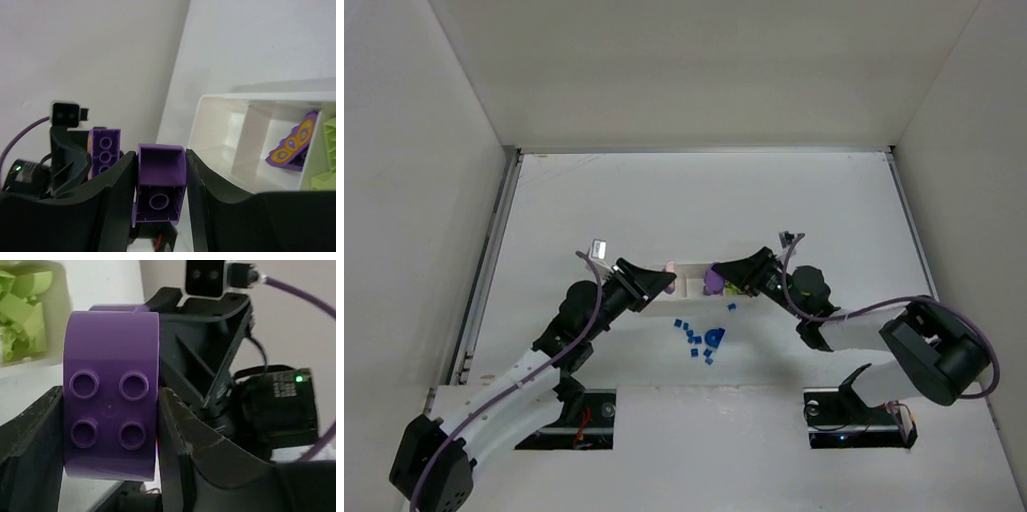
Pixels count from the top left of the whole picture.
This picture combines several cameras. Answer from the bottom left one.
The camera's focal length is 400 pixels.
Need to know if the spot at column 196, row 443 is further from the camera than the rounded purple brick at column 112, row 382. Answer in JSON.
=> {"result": false}
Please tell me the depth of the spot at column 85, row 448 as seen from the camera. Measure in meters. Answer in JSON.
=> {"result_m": 0.135}
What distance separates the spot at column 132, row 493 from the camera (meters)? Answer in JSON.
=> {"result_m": 0.586}
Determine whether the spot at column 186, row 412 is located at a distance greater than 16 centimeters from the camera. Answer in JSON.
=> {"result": false}
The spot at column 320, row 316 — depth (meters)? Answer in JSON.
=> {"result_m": 0.747}
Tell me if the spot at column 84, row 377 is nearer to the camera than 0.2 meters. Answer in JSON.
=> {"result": true}
